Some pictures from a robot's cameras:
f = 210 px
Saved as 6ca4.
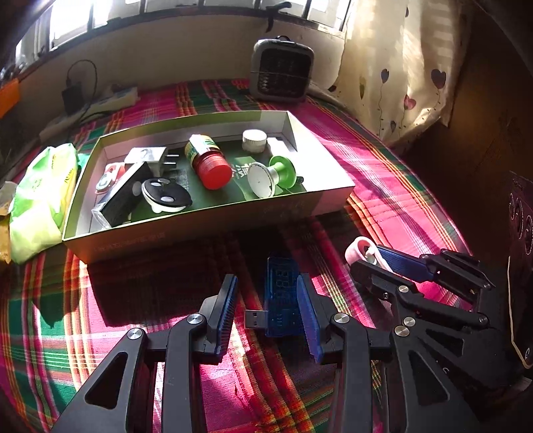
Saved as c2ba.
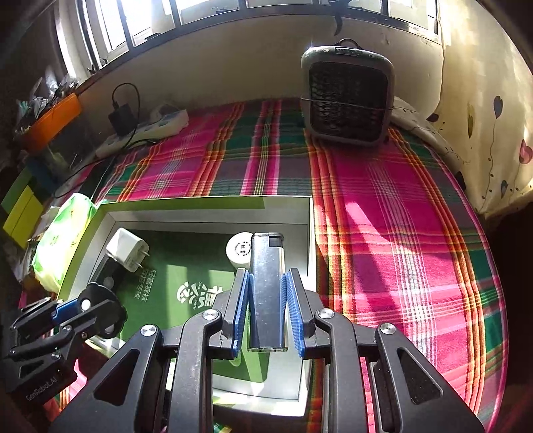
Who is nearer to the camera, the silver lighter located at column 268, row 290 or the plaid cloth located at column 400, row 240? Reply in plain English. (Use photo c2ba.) I'd say the silver lighter.
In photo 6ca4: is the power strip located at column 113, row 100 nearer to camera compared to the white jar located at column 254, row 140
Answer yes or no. no
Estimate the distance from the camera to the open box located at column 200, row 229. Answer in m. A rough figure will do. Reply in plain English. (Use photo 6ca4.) 0.14 m or so.
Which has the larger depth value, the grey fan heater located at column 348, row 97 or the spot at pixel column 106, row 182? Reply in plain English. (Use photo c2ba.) Looks like the spot at pixel column 106, row 182.
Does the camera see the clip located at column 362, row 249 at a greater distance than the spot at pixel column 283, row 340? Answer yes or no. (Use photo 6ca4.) yes
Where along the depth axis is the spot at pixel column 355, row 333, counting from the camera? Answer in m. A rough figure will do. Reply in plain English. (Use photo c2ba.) The camera is 0.07 m from the spot at pixel column 355, row 333.
